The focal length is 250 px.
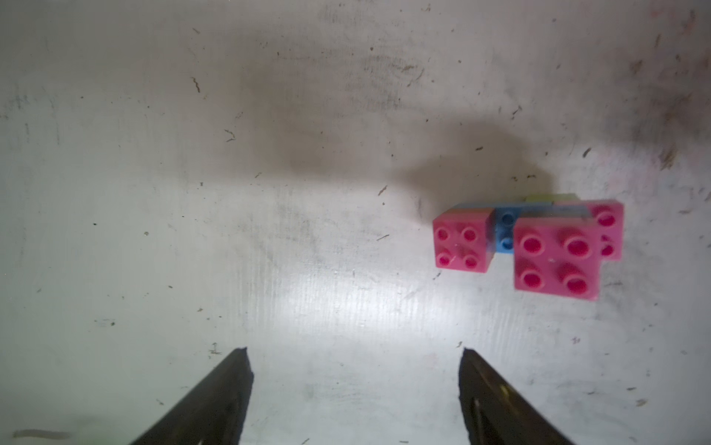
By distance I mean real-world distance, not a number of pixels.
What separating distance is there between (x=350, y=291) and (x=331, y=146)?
116mm

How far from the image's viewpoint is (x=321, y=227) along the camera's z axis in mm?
208

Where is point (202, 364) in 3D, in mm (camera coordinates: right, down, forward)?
(-137, 120, 223)

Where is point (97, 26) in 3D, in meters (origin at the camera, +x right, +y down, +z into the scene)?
(-0.187, -0.134, 0.181)

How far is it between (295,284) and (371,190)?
100mm

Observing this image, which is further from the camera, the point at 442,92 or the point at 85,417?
the point at 85,417

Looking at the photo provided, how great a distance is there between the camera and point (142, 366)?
222 millimetres

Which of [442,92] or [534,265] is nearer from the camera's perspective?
[534,265]

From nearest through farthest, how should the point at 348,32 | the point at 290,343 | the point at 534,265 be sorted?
the point at 534,265 → the point at 348,32 → the point at 290,343

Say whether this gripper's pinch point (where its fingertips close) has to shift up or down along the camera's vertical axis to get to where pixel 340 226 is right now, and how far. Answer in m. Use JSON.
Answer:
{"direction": "up", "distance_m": 0.047}

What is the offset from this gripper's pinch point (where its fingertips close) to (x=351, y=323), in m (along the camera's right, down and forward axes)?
(-0.003, 0.035, 0.127)

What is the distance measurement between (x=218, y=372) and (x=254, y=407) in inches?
7.83

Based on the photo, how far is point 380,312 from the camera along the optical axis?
0.222 meters

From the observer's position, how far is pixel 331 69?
190 millimetres

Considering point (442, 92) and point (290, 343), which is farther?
point (290, 343)

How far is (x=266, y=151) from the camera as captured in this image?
198mm

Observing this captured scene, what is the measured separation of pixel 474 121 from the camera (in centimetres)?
20.0

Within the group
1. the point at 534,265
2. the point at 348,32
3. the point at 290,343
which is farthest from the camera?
the point at 290,343

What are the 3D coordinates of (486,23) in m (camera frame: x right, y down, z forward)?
(0.102, -0.143, 0.189)

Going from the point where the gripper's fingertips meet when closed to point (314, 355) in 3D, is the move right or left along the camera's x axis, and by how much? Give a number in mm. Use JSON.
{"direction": "left", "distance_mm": 36}

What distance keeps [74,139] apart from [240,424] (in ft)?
0.790

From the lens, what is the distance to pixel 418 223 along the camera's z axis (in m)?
0.211

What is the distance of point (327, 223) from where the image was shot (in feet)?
0.683

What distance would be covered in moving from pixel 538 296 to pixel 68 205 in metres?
0.407

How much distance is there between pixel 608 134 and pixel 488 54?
120mm

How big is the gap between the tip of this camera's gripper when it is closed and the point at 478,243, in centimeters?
10.1

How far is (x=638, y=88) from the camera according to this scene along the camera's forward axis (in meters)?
0.200
